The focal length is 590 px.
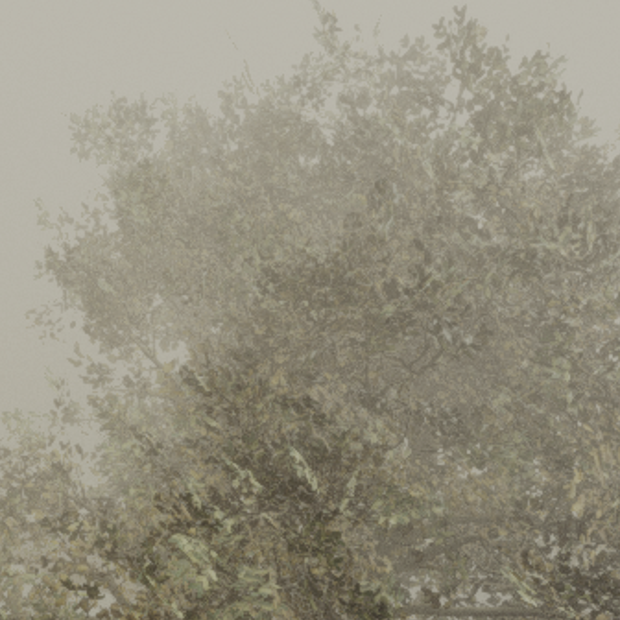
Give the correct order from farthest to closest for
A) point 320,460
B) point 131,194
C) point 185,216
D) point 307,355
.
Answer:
point 185,216 → point 131,194 → point 307,355 → point 320,460

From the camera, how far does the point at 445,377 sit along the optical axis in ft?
36.1

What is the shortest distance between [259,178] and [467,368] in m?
5.45

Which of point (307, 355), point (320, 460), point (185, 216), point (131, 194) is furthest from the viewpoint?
point (185, 216)

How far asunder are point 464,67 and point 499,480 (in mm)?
6277

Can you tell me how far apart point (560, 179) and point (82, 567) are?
9.14 meters

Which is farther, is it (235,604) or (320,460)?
(235,604)

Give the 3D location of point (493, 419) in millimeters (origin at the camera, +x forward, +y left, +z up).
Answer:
(9685, -2958, -1818)

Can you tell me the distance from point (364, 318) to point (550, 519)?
15.8 feet

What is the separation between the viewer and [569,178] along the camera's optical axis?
30.1ft

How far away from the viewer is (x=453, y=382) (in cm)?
1083

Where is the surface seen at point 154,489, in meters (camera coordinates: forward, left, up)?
(8.50, 2.35, -2.71)

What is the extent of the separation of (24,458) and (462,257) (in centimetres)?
958

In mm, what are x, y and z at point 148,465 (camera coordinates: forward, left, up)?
(12877, 3681, -3555)

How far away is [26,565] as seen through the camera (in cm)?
1052

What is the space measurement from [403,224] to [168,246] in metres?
5.71

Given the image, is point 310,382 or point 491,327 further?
point 491,327

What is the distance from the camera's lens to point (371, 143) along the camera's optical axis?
9.40 m

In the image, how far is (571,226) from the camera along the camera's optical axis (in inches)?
314

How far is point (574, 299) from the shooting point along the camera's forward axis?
8193mm

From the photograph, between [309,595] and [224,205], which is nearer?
[309,595]

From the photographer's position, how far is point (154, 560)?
7.13 m

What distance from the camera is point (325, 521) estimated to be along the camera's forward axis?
23.5 feet
